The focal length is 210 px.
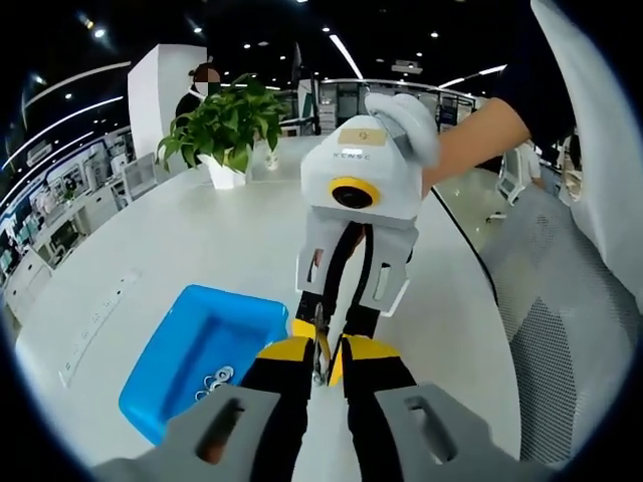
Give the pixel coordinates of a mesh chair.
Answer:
(563, 351)

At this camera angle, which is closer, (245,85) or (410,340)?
(410,340)

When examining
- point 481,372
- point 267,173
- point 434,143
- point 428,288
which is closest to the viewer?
point 434,143

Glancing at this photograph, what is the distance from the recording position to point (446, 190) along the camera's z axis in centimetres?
273.1

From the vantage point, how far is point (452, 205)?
2317 millimetres

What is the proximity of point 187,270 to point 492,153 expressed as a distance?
0.451 metres

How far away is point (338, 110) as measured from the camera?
5.239 m

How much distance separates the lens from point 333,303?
0.500 feet

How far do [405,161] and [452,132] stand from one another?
12.8 centimetres

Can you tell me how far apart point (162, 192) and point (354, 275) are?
2.862ft

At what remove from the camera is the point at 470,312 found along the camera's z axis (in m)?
0.206

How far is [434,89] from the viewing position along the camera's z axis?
4.149 m

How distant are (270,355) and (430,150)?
0.430 ft

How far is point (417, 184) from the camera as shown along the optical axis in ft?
0.375

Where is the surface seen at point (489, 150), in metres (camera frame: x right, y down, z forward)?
(0.176, -0.099, 0.161)

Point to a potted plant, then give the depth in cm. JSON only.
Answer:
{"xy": [226, 125], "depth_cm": 39.8}

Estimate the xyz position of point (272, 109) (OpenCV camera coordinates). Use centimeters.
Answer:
(-14.4, -36.0, 48.4)

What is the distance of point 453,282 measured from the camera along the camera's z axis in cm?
25.1

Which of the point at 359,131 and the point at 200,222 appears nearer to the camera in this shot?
the point at 359,131

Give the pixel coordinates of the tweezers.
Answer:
[319, 346]
